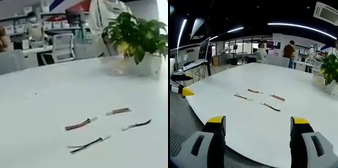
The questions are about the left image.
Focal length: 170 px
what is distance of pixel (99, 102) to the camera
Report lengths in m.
0.547
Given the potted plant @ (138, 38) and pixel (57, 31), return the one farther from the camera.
pixel (57, 31)
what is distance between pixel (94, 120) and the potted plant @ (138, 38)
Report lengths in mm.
553
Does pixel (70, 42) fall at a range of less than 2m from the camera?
no
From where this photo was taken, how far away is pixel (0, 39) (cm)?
229.0
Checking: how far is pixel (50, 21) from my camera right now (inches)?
225.8
